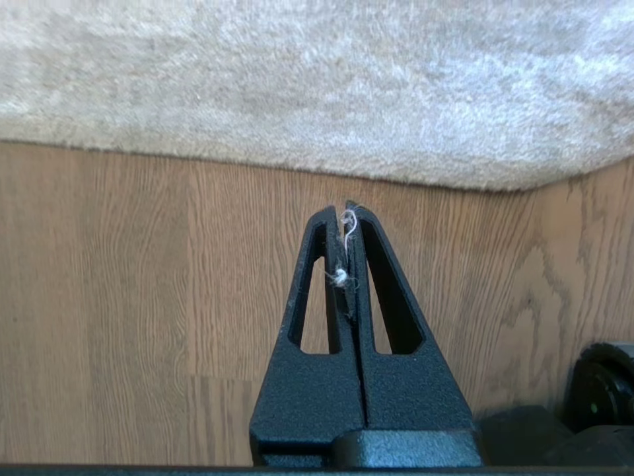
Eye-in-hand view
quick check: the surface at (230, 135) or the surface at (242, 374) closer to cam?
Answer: the surface at (230, 135)
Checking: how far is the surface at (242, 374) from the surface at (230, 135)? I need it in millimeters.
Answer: roughly 304 millimetres
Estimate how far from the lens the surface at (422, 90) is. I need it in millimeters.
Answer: roughly 434 millimetres
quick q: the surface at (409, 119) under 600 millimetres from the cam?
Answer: yes
